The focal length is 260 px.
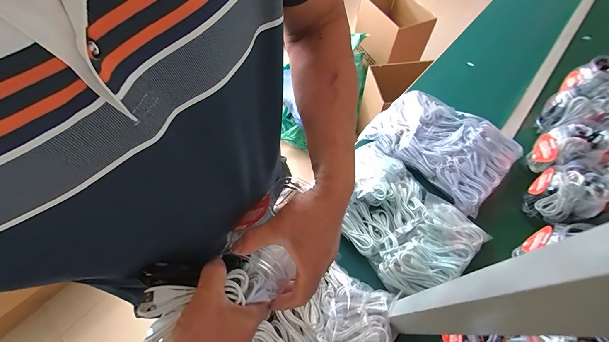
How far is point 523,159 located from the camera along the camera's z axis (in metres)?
0.71

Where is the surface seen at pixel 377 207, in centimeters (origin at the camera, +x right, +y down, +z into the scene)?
(17.9, 8.9, 64.7)

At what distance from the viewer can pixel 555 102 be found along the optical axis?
710 mm

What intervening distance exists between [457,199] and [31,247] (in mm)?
717

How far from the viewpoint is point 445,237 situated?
1.828 ft

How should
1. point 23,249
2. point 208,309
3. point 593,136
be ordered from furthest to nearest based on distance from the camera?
1. point 593,136
2. point 208,309
3. point 23,249

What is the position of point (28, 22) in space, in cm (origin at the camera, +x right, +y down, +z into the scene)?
(-11.7, -6.3, 11.2)

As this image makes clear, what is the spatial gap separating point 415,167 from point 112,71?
26.14 inches

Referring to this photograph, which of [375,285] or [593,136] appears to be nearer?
[375,285]

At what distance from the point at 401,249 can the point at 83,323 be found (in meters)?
1.35

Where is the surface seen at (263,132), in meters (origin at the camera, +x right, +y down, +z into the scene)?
(-0.045, -0.042, 0.292)

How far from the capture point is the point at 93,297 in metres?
1.22

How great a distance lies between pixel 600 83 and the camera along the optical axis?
2.228 ft

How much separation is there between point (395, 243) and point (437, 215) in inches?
4.47

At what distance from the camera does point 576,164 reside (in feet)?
1.84

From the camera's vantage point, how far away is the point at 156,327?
11.38 inches

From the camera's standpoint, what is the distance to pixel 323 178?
314 mm

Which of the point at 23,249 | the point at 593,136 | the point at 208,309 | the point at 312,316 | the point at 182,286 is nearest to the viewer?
the point at 23,249

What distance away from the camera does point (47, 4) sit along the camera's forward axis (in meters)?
0.11

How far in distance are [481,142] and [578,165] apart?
18.3 centimetres

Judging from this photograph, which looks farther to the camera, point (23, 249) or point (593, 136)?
point (593, 136)

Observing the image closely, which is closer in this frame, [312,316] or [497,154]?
[312,316]

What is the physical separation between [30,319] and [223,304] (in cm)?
137.1
